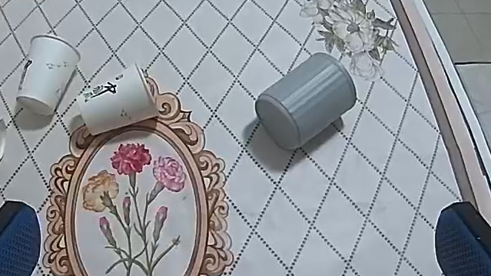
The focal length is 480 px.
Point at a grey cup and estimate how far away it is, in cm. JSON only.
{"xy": [316, 93], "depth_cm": 54.0}
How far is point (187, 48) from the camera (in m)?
0.667
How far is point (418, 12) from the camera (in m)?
0.740
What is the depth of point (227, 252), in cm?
49.2
